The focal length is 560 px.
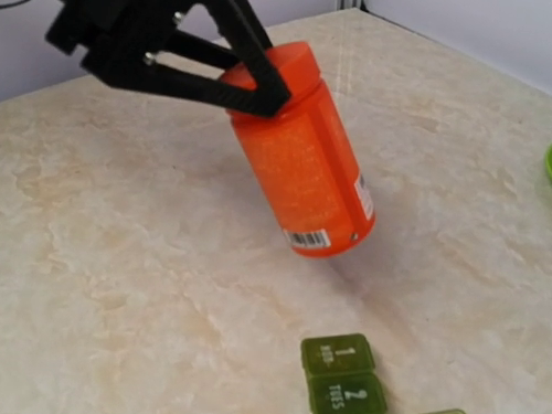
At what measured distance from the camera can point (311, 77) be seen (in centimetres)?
26.6

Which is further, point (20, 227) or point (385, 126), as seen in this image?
point (385, 126)

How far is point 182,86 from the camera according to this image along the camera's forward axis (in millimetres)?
239

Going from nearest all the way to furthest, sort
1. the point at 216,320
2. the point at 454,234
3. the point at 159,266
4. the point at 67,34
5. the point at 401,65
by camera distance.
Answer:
the point at 67,34 < the point at 216,320 < the point at 159,266 < the point at 454,234 < the point at 401,65

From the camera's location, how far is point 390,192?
1.594 ft

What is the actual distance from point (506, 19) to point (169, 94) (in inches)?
24.25

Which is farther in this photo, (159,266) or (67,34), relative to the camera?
(159,266)

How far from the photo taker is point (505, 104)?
62.4cm

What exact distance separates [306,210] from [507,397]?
0.17m

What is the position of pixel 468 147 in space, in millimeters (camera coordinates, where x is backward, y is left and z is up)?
(-547, -193, 60)

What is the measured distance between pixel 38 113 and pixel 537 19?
2.037ft

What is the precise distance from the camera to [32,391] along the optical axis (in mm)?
323

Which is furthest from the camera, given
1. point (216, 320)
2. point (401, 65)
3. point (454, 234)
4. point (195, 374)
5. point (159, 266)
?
point (401, 65)

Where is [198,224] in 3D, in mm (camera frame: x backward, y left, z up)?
(-453, 63, -14)

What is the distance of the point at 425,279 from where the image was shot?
40.3 centimetres

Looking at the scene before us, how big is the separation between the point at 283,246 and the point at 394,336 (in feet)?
0.38

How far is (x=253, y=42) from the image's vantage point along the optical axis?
234 mm

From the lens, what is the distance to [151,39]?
0.22 m

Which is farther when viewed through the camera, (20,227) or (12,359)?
(20,227)

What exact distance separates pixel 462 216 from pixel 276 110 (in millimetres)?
260

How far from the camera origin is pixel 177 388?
329 mm

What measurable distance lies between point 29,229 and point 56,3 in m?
0.36

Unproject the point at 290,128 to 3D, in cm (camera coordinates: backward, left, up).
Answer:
(-26.9, -0.7, 3.8)
